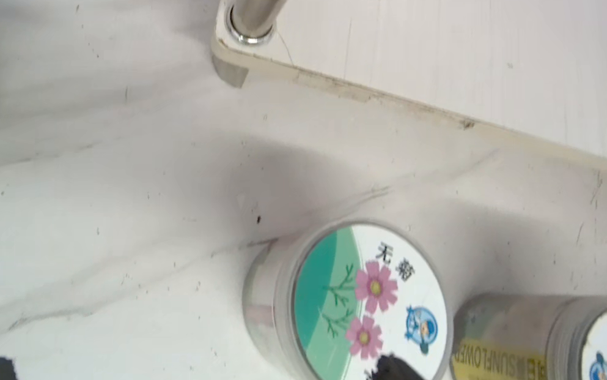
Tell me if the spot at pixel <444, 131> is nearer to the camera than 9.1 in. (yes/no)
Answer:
No.
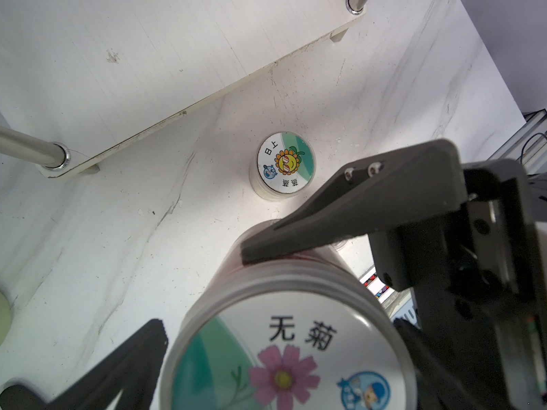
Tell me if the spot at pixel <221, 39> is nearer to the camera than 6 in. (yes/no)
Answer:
No.
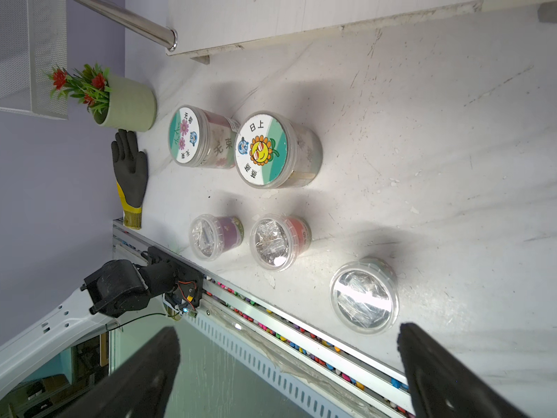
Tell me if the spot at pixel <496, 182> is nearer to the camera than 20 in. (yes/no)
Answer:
Yes.
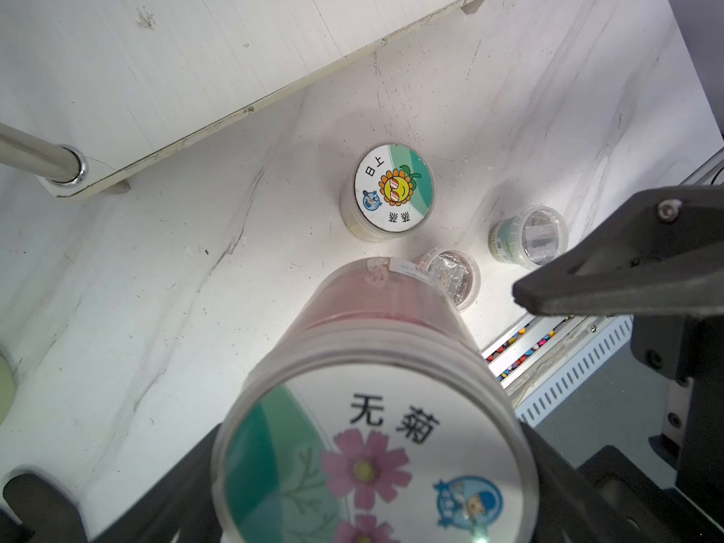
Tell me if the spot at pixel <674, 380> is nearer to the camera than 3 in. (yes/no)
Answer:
No.
